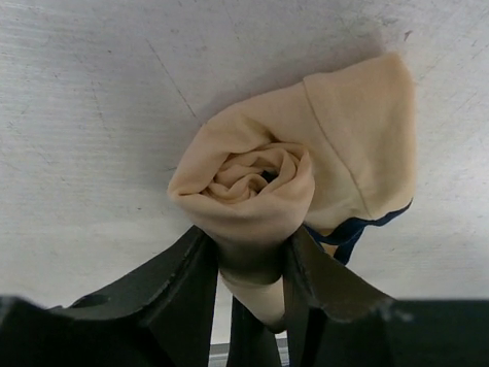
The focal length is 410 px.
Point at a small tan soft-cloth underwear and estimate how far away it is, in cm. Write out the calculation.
Pixel: (333, 137)
Opposite edges: (219, 249), (405, 66)
Size in the image = √((405 - 219)² + (249 - 66)²) = 261 px
Physical size ≈ 7.7 cm
Depth = focal length · physical size / size in the image = 410 · 7.7 / 261 = 12.1 cm
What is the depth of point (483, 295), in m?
0.32
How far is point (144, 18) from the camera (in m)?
0.09
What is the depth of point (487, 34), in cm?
11.0
